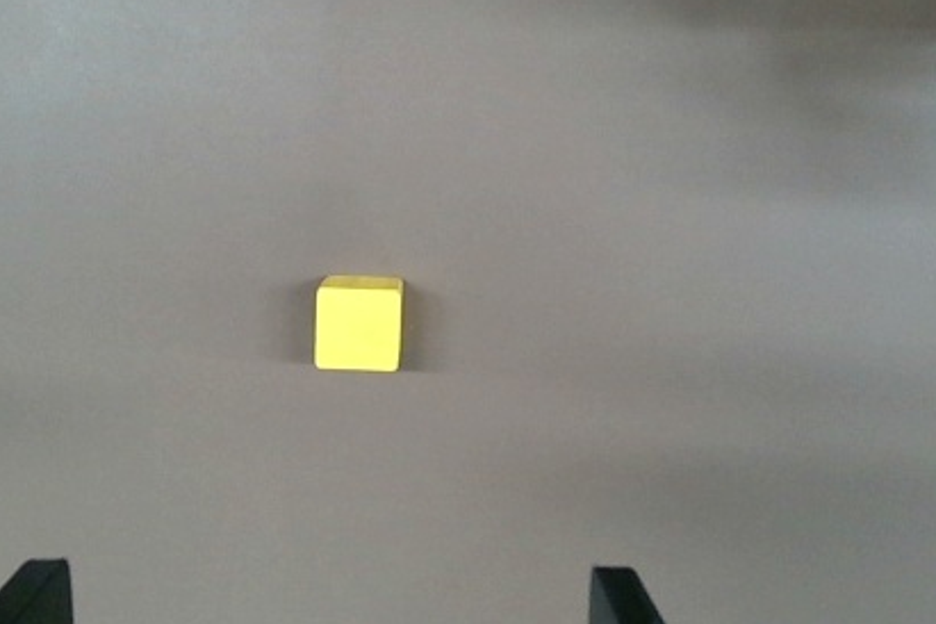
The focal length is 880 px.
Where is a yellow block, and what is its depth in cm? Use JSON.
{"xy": [358, 326], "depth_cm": 51.7}
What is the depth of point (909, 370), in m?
0.563
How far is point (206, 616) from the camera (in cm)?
60.8
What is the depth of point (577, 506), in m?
0.585
